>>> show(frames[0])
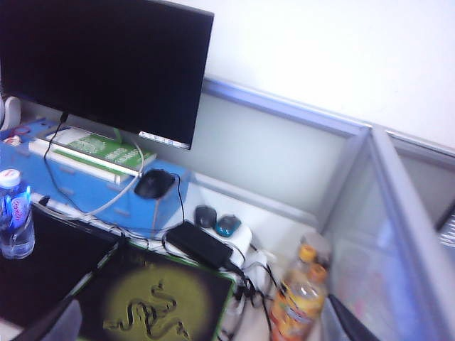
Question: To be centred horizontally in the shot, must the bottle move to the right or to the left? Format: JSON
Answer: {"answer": "right"}

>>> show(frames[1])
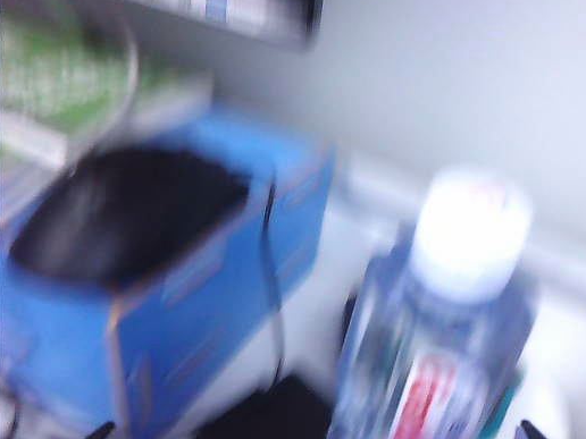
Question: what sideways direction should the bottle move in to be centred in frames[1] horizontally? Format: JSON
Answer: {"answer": "left"}

